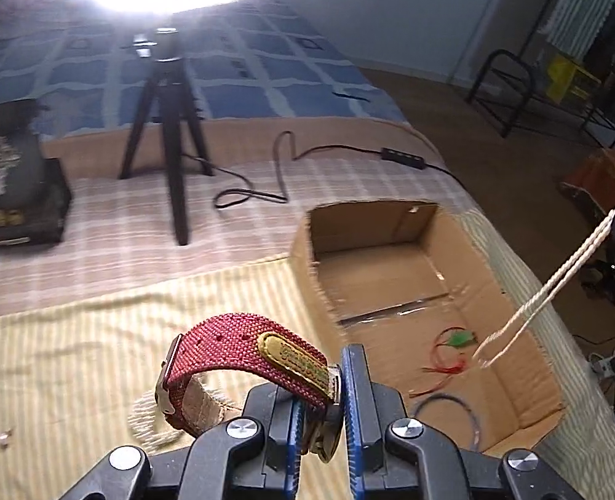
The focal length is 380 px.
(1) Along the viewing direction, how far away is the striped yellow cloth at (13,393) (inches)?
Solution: Roughly 8.5 inches.
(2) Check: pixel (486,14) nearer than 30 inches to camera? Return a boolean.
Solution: False
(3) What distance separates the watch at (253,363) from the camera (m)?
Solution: I'd say 0.084 metres.
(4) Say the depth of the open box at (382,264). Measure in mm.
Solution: That's 390 millimetres.
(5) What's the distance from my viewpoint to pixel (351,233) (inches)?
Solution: It's 14.9 inches away.
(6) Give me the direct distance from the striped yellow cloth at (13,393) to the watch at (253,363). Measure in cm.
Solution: It's about 27.1 centimetres.
